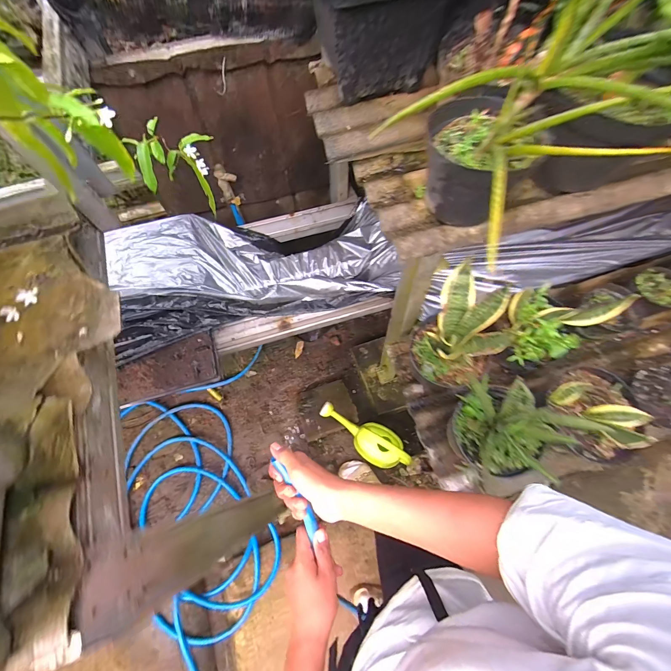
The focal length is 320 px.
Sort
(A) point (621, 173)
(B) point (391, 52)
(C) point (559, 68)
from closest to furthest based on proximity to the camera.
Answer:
(C) point (559, 68)
(A) point (621, 173)
(B) point (391, 52)

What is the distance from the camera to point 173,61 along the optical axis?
707mm

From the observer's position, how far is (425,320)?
73.6 cm

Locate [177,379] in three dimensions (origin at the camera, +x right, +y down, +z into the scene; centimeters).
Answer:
(-38.1, 10.7, 76.9)

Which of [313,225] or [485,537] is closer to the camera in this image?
[485,537]

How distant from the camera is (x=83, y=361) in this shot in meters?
0.364

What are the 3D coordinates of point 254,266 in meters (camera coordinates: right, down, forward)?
(-0.235, -0.200, 0.918)

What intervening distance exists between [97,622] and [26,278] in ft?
1.124

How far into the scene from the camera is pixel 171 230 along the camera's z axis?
3.057 ft

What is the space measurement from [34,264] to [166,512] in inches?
49.61

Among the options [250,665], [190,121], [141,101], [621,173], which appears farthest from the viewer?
[250,665]

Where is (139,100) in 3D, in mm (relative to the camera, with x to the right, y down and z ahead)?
(-470, -562, 761)

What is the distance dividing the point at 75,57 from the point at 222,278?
0.507 m

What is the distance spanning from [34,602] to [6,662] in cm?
3.2

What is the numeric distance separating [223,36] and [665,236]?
124.3cm

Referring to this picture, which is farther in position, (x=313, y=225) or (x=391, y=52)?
(x=313, y=225)

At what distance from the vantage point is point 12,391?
29.8 cm

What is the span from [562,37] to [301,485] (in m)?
0.651

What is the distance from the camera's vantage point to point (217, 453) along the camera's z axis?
1345 millimetres

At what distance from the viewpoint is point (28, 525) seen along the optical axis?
264mm

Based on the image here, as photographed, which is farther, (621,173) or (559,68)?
(621,173)

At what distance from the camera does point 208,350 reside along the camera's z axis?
2.603ft

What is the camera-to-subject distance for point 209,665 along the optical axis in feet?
3.549
